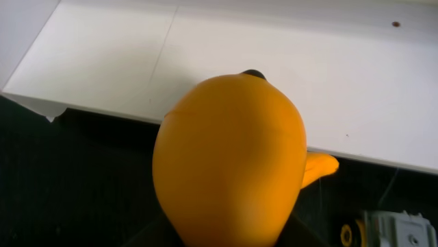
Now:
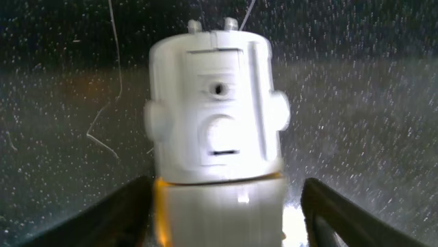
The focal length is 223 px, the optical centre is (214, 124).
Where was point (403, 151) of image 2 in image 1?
out of view
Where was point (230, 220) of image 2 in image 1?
out of view
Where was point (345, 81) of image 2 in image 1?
out of view
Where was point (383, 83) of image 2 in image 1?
out of view
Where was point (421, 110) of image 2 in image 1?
out of view
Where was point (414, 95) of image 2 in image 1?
out of view
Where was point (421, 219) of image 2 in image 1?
out of view
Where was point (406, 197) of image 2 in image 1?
out of view
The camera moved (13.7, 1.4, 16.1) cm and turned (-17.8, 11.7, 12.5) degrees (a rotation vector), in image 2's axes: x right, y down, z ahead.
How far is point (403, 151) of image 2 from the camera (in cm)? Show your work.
Same point in image 1: out of view, so can't triangulate
Depth by eye ≈ 15.1 cm
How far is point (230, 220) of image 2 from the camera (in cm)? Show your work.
Same point in image 1: out of view, so can't triangulate
Depth by eye ≈ 7.2 cm
